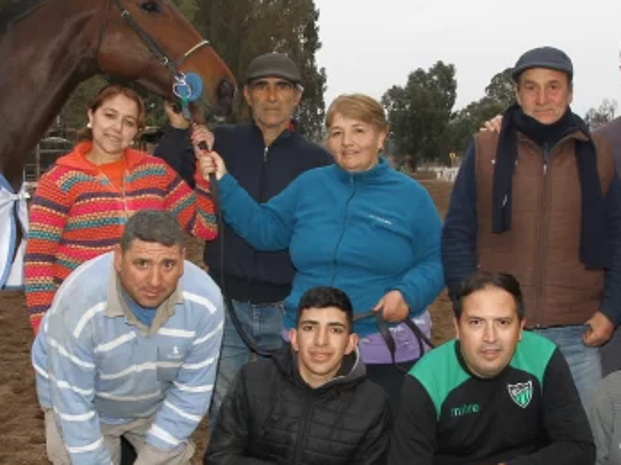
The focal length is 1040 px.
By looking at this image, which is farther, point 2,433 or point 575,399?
point 2,433

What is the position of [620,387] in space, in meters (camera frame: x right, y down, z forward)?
(1.06, 0.53, 3.55)

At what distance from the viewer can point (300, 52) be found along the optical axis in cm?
5136

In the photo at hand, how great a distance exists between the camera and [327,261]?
386cm

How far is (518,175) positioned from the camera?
3801 millimetres

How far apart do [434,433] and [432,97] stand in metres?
59.8

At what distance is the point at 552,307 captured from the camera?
3767mm

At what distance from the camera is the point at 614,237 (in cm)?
379

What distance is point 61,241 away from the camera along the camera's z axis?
400 centimetres

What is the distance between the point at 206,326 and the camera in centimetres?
350

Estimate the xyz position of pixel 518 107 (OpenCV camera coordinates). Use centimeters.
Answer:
(77, -46, 387)

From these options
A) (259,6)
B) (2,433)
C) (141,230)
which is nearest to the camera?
(141,230)

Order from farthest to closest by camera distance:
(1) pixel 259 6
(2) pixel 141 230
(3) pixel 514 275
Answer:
(1) pixel 259 6, (3) pixel 514 275, (2) pixel 141 230

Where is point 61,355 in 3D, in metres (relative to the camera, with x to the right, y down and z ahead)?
(-0.81, 0.40, 3.36)

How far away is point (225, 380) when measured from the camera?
14.2 ft

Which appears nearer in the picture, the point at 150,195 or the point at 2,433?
the point at 150,195

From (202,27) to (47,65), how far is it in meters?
43.7

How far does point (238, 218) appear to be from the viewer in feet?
13.2

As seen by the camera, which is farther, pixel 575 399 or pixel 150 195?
pixel 150 195

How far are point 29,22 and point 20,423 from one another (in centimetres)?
274

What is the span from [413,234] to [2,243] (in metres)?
1.69

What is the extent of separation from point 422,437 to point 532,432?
389 millimetres

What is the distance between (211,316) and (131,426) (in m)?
0.52
